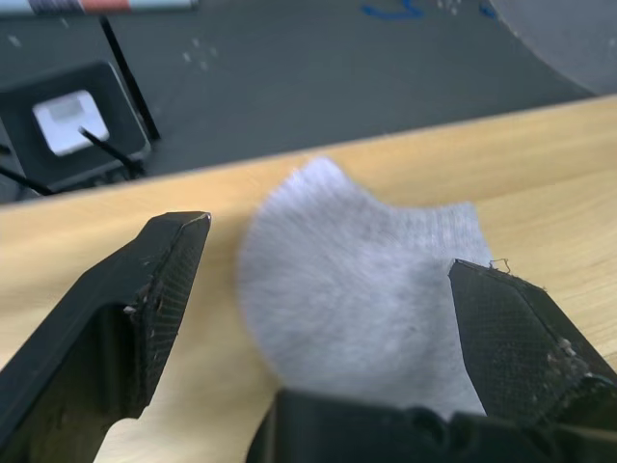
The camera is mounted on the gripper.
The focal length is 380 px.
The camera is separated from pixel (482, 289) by 9 centimetres.
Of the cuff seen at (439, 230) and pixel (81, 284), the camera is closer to pixel (81, 284).
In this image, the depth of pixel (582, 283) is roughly 14 centimetres.
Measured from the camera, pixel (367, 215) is 13 centimetres away.
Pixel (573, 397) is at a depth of 6 centimetres.
